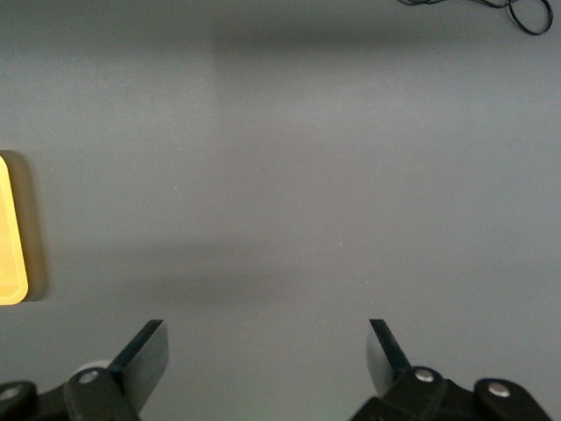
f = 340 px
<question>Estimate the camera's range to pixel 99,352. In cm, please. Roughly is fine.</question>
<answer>63 centimetres</answer>
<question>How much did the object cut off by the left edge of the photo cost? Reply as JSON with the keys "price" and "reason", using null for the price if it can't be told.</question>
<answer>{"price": null, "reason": "The photo doesn't show what it cost."}</answer>
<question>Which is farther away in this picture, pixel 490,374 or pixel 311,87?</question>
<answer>Pixel 490,374</answer>
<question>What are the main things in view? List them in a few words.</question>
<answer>Yellow object, black cable, dark gripper fingers, grey surface</answer>
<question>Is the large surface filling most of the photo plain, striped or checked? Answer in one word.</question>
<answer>Plain</answer>
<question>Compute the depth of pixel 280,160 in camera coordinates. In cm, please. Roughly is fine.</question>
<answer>56 centimetres</answer>
